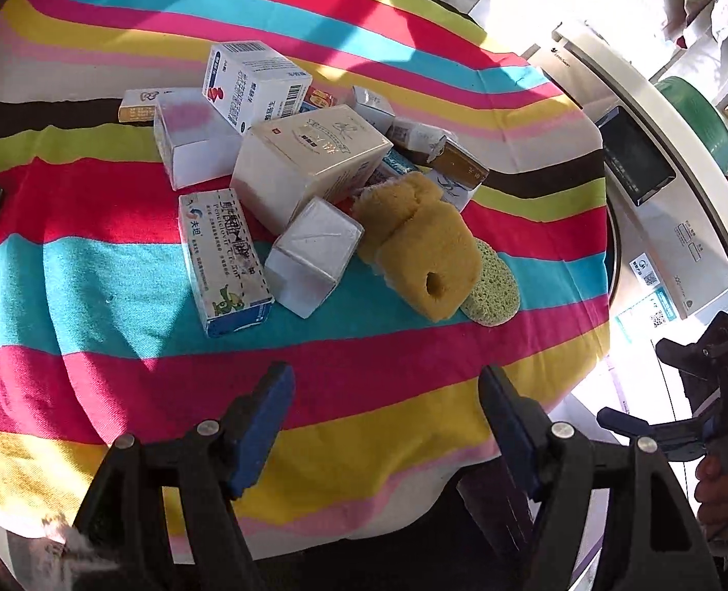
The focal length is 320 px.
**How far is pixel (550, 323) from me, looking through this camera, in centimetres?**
approx. 28.5 centimetres

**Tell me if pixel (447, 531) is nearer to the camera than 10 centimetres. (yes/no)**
no

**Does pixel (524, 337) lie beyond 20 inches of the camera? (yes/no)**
no

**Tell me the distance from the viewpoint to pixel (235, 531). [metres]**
approx. 0.047 metres

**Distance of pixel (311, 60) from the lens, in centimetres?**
approx. 30.9 centimetres

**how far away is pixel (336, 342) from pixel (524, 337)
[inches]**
approx. 6.8 inches

